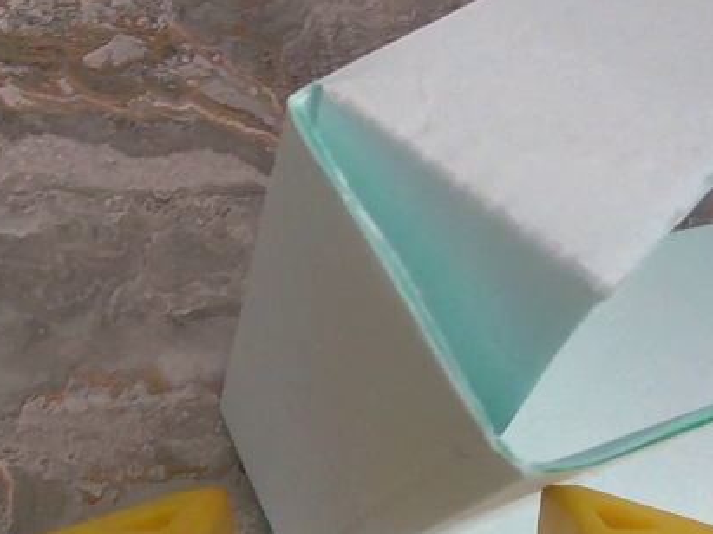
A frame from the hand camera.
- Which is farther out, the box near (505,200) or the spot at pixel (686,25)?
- My answer is the spot at pixel (686,25).
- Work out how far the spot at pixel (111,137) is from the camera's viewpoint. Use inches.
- 6.7 inches from the camera.
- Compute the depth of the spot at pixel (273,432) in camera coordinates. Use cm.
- The depth is 12.3 centimetres.
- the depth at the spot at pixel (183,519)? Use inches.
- The spot at pixel (183,519) sits about 3.1 inches away.
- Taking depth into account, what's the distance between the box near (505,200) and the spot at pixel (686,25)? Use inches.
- 1.7 inches
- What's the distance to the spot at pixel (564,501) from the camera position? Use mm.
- Roughly 82 millimetres.
